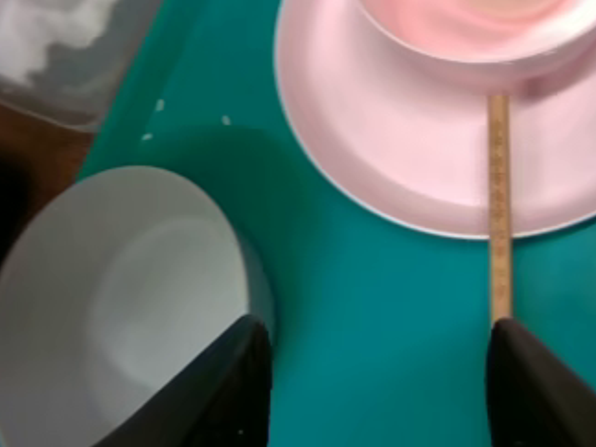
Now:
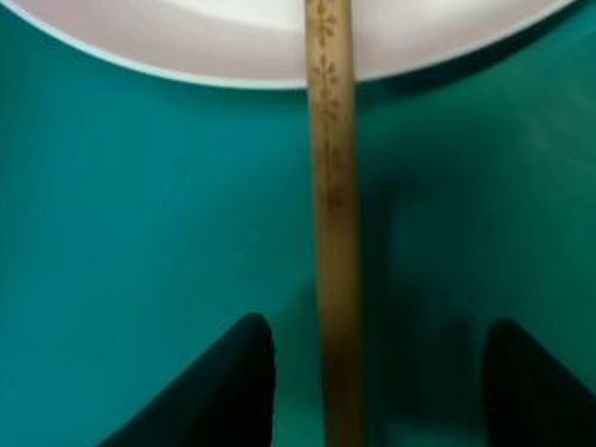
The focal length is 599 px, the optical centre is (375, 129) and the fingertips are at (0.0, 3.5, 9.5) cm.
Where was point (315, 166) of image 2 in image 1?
[491, 274]
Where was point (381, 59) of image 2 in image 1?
[522, 225]
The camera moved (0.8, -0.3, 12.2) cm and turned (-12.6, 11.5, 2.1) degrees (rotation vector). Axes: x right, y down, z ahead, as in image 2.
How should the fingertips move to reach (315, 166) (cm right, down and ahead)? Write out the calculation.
Match in image 1: (491, 274)
Lens distortion: small
Without the rotation = (491, 274) rotated by (12.6, -11.5, -2.1) degrees = (370, 136)
Parallax in x = 370 - 315 = 55 px
Pixels from centre = 370 - 375 = -5 px
Depth = (focal length * move right - pixels from centre * move ahead) / parallax = (599 * 0.8 - (-5) * 12.2) / 55 = (479.2 - (-61)) / 55 = 540.2 / 55 = 9.8 cm
Right of the camera = (x - centre x) * depth / focal length = (315 - 375) * 9.8 / 599 = -1.0 cm
Down from the camera = (y - centre y) * depth / focal length = (166 - 129) * 9.8 / 599 = 0.6 cm
From the fingertips = (right, down, depth) - fingertips = (-1.0, 0.6, 9.8) - (0.0, 3.5, 9.5) = (-1.0, -2.9, 0.3) cm
Between the fingers? no
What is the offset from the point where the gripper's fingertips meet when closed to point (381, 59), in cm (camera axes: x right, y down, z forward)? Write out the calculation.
Match in image 1: (522, 225)
Lens distortion: small
Without the rotation = (522, 225) rotated by (12.6, -11.5, -2.1) degrees = (399, 88)
Parallax in y = 88 - 59 = 29 px
Pixels from centre = 88 - 129 = -41 px
Depth = (focal length * move down - pixels from centre * move ahead) / parallax = (599 * (-0.3) - (-41) * 12.2) / 29 = (-179.7 - (-500.2)) / 29 = 320.5 / 29 = 11.1 cm
Right of the camera = (x - centre x) * depth / focal length = (381 - 375) * 11.1 / 599 = 0.1 cm
Down from the camera = (y - centre y) * depth / focal length = (59 - 129) * 11.1 / 599 = -1.3 cm
From the fingertips = (right, down, depth) - fingertips = (0.1, -1.3, 11.1) - (0.0, 3.5, 9.5) = (0.1, -4.8, 1.6) cm
Between the fingers? no
